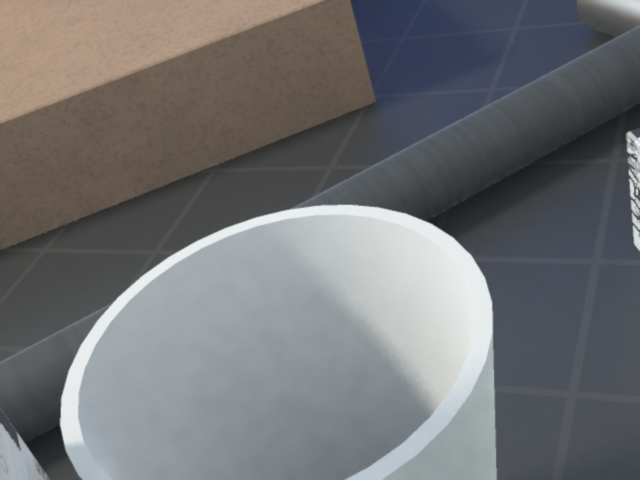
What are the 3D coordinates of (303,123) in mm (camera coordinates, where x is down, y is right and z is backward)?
(-49, -7, -380)

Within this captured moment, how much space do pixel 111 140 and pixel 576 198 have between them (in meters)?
0.18

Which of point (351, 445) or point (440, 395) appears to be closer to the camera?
point (440, 395)

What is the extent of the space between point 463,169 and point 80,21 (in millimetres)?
205

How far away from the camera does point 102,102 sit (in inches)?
13.78

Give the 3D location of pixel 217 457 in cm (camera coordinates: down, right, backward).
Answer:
(4.5, -2.1, -18.9)

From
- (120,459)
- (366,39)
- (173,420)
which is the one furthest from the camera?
(366,39)

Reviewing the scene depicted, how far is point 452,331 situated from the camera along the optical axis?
0.17 metres

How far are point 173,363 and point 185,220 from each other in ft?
0.58

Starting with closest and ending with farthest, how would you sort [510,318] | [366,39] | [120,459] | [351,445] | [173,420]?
[120,459], [173,420], [351,445], [510,318], [366,39]

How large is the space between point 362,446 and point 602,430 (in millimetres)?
63

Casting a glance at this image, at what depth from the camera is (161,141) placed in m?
0.37

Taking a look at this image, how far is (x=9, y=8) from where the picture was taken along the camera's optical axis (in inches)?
17.82

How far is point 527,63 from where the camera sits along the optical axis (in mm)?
379

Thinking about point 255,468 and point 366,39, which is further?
point 366,39

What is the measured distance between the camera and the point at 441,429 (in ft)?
0.41

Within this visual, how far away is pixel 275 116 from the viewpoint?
1.230 feet

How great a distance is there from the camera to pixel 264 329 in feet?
0.62

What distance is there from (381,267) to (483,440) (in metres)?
0.04

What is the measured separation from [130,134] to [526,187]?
0.512 feet

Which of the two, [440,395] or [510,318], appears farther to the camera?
[510,318]

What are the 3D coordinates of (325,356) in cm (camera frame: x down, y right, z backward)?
(2.5, 0.1, -19.3)

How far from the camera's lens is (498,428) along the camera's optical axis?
23.3 cm
